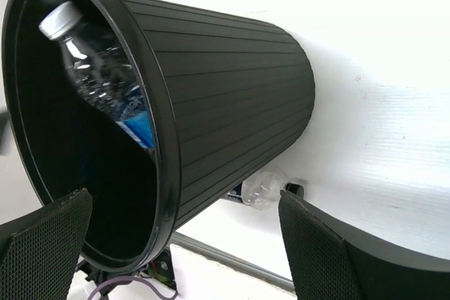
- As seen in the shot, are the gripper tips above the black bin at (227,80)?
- No.
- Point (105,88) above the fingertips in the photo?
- Yes.
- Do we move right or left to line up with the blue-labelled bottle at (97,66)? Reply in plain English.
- Horizontally, the blue-labelled bottle at (97,66) is offset from the gripper to the left.
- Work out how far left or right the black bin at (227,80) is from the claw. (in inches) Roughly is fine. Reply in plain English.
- To be in line with the black bin at (227,80), the fingertips should slide 1 inch right.
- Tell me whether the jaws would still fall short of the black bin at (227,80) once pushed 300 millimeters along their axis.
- no
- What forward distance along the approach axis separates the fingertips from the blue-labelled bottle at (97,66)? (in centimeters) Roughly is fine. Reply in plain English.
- In the pointing direction, the distance still to close between the jaws and the blue-labelled bottle at (97,66) is 15 centimeters.
